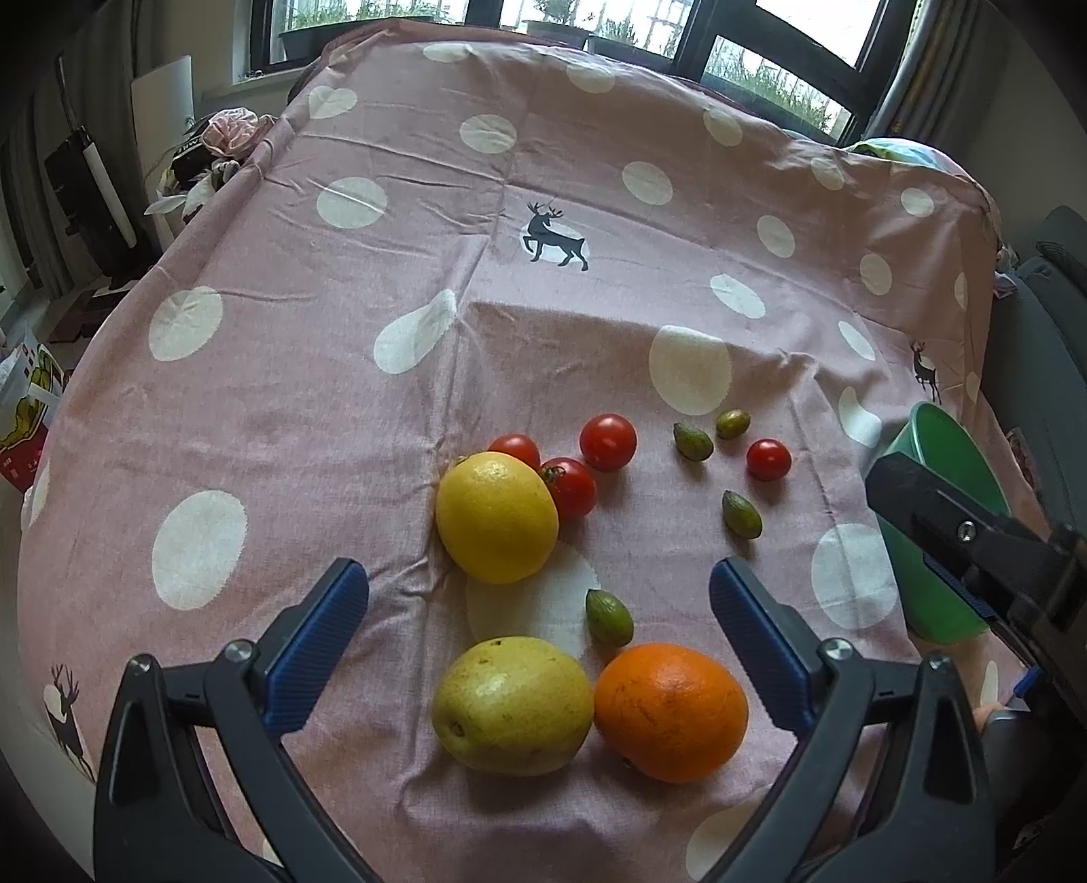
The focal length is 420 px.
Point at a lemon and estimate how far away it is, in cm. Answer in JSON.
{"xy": [496, 516], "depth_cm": 15.3}
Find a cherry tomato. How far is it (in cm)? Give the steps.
Location: (609, 439)
Edge pixels: (608, 413), (608, 471)
Apparent size = 471 − 413 = 58 px
Actual size ≈ 3.0 cm
Distance = focal length × actual size / apparent size = 420 × 3.0 / 58 = 21.7 cm
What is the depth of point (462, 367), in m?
0.216
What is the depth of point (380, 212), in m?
0.306
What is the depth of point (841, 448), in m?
0.237
